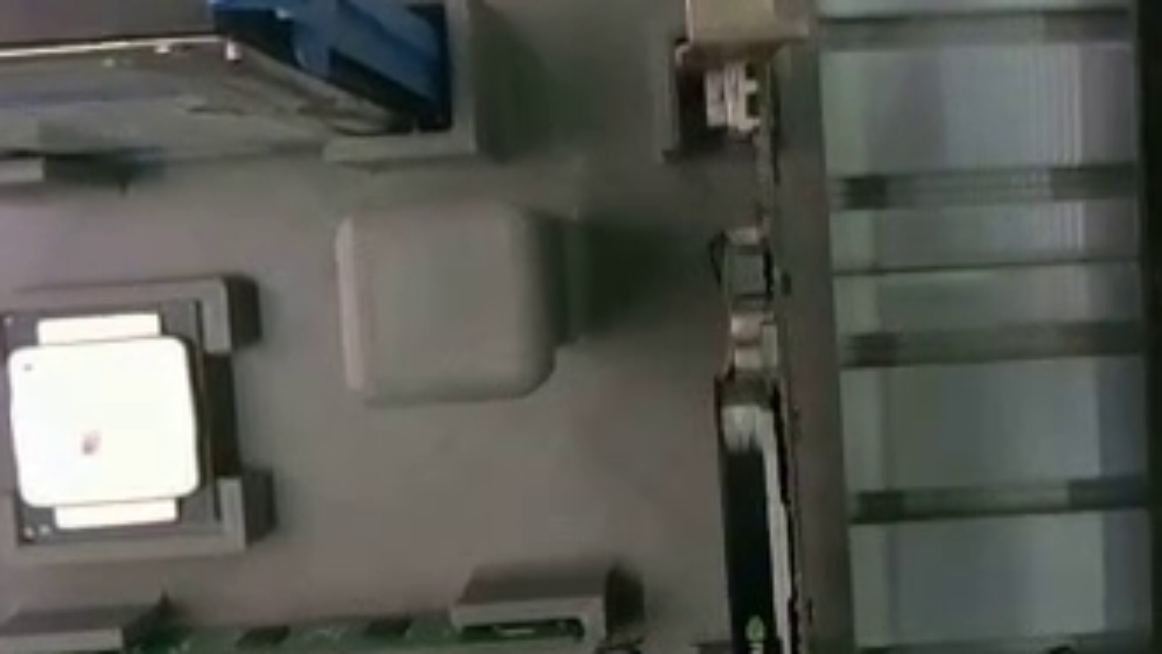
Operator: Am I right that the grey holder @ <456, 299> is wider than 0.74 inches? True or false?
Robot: True.
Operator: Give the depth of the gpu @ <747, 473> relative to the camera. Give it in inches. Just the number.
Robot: 10
